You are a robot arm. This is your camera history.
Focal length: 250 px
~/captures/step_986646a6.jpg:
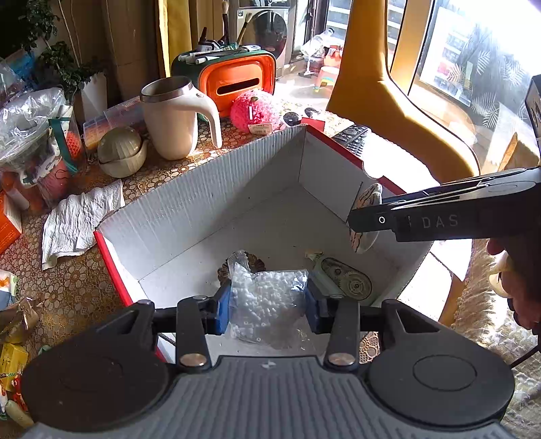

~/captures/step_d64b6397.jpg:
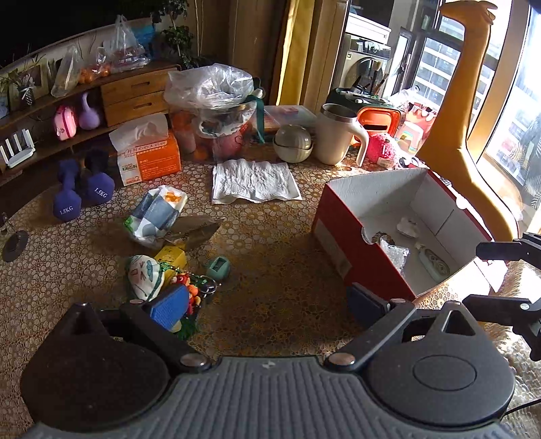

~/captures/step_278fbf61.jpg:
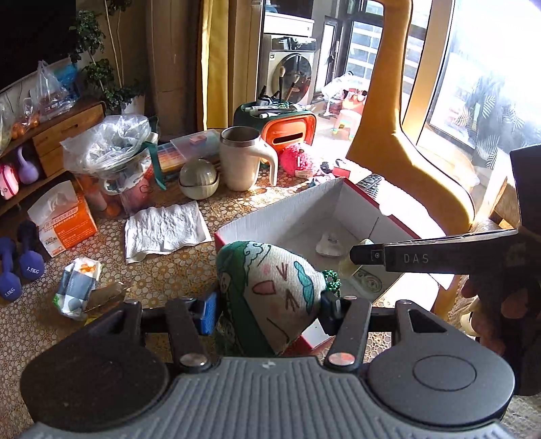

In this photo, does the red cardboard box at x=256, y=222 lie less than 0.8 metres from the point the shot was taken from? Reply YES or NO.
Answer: YES.
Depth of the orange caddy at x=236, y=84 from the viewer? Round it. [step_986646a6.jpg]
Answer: 0.45 metres.
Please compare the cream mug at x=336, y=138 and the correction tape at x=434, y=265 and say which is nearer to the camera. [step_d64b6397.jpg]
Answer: The correction tape.
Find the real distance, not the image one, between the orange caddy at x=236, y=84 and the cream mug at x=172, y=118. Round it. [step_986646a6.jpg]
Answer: 0.17 metres.
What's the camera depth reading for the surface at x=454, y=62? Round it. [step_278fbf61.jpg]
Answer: 1.56 metres.
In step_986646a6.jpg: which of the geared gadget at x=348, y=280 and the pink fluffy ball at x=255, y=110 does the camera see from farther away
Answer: The pink fluffy ball.
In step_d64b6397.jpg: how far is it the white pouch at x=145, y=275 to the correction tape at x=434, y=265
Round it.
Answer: 0.47 metres.
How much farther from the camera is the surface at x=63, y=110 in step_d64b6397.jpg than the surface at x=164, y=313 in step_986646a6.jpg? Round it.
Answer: 0.95 metres.
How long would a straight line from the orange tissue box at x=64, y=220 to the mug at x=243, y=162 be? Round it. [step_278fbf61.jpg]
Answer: 0.41 metres.
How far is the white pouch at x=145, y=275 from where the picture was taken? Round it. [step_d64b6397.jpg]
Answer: 0.26 metres.
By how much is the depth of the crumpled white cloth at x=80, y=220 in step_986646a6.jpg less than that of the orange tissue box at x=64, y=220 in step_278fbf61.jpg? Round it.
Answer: 0.06 metres.
